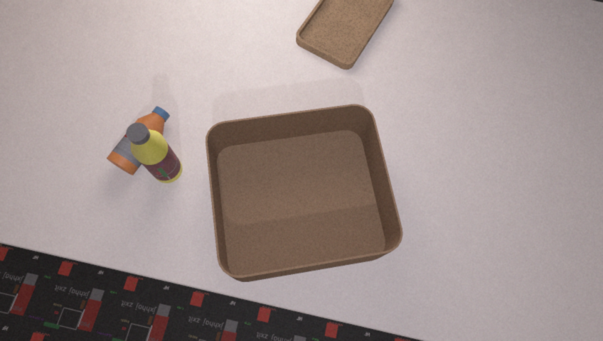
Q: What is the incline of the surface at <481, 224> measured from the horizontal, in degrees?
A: 0
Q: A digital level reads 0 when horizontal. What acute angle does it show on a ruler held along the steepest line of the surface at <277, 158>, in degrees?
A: 0
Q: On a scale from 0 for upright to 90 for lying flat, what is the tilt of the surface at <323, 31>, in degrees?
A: 90
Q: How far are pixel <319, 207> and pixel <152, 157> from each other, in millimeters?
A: 293
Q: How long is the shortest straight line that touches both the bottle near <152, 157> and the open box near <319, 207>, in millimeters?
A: 59
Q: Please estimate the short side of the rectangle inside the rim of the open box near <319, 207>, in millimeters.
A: 245
